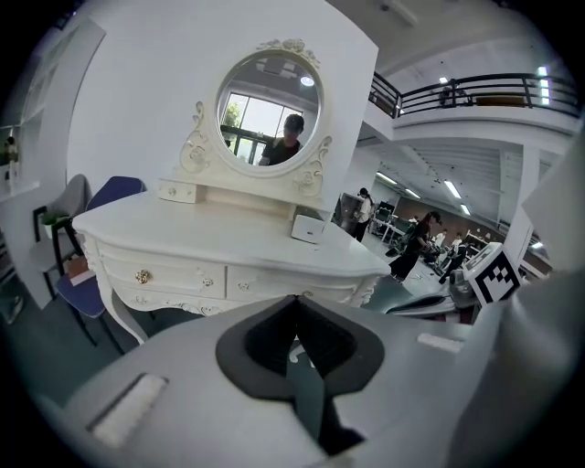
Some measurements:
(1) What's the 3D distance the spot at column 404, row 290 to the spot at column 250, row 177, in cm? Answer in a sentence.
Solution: Measured in 3D, the distance from the spot at column 404, row 290 to the spot at column 250, row 177 is 243.2 cm.
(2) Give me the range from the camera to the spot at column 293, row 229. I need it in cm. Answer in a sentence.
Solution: From where the picture was taken, the spot at column 293, row 229 is about 39.9 cm away.
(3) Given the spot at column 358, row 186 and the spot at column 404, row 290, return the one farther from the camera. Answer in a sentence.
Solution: Out of the spot at column 358, row 186 and the spot at column 404, row 290, the one further from the camera is the spot at column 358, row 186.
